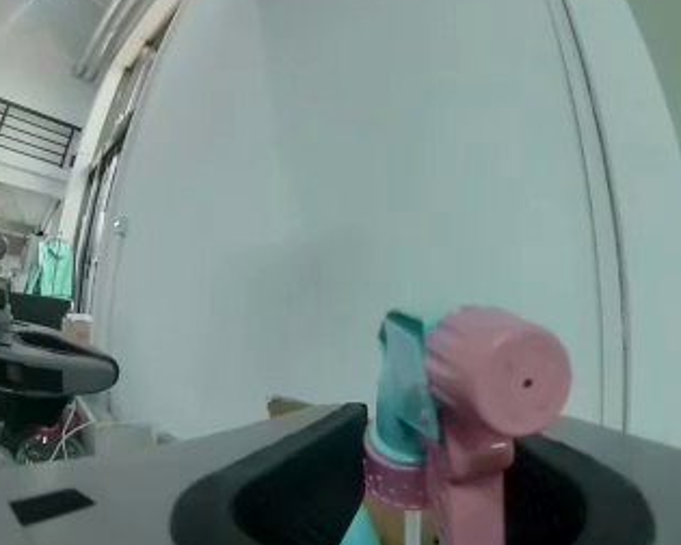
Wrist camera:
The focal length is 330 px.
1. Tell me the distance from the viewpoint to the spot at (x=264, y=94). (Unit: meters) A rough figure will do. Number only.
0.87
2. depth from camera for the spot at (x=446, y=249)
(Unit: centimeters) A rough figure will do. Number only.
47
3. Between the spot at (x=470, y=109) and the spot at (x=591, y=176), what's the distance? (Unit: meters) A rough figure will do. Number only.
0.23
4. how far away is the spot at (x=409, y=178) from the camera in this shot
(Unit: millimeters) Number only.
523
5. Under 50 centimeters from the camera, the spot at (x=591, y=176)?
Yep.
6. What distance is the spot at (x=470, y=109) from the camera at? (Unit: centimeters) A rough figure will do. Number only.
46
